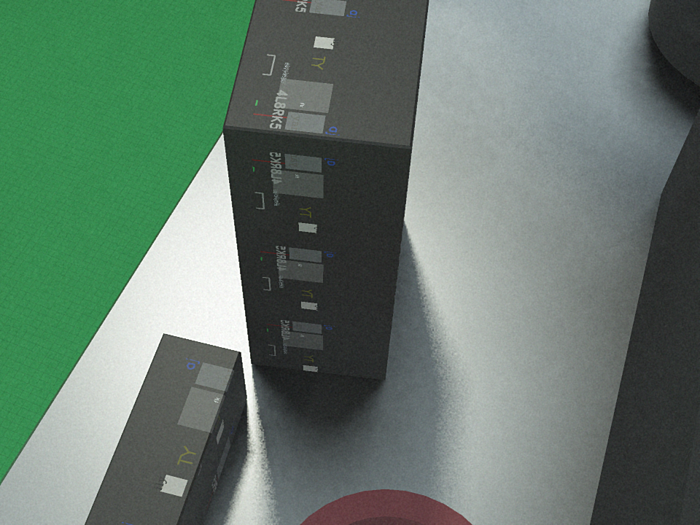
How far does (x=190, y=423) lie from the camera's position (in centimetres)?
42.7

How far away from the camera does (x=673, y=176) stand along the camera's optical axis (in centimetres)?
52.6

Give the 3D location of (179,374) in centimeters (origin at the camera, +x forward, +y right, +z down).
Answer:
(43.9, -7.3, 4.8)

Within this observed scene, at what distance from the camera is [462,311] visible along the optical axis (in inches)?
20.24

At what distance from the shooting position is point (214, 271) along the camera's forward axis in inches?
20.62

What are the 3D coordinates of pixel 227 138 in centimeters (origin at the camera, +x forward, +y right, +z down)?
(35.6, -4.2, -4.3)

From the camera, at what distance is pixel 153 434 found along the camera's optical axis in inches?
16.68

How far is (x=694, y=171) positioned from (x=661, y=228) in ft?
0.201

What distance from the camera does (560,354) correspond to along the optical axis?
0.502 meters

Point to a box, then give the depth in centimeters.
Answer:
[323, 176], 36.7 centimeters

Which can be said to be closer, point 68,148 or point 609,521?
point 609,521

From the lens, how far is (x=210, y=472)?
439 mm

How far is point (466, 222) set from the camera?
1.788 ft

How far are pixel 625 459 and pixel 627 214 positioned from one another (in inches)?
7.05

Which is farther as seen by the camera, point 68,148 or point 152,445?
point 68,148

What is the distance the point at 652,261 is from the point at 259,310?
0.650ft

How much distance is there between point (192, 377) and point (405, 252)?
0.475 feet

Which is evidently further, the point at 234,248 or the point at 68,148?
the point at 68,148
